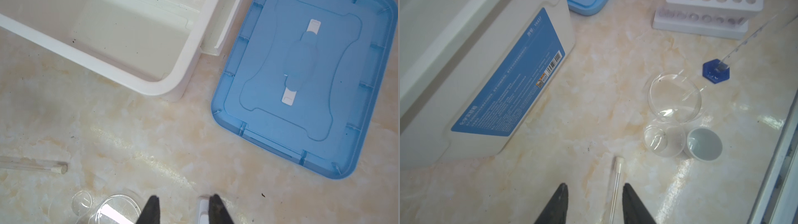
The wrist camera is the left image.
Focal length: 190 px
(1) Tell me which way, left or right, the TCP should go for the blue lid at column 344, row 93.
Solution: Right, I think.
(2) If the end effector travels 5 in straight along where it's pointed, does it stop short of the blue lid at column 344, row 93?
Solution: yes
